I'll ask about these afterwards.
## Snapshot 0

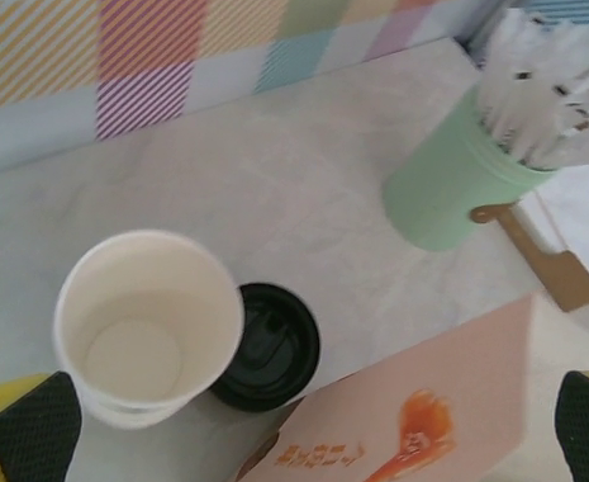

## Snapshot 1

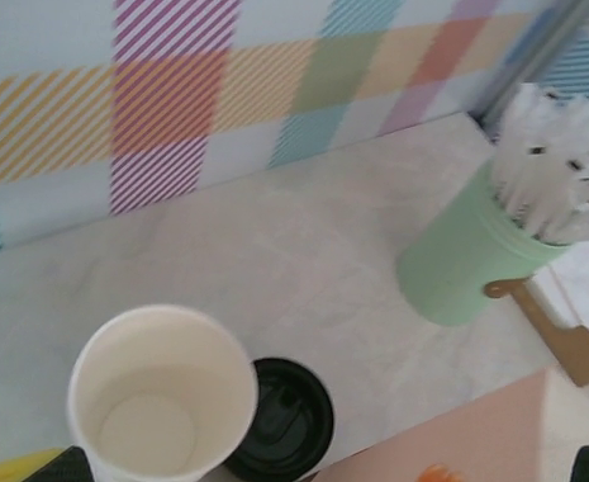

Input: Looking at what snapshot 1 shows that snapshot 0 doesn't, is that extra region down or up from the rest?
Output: Up.
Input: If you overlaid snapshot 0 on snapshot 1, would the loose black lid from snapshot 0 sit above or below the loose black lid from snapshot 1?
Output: Above.
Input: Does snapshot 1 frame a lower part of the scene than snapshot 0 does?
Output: No.
